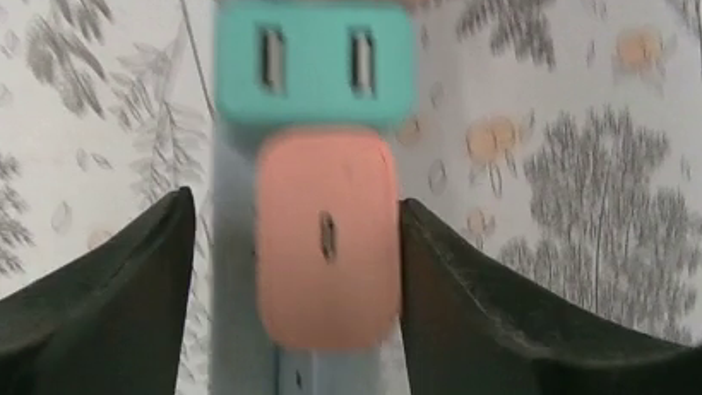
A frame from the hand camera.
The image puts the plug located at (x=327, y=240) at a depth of 13.0 cm.
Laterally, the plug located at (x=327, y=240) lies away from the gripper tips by 0.7 cm to the right.
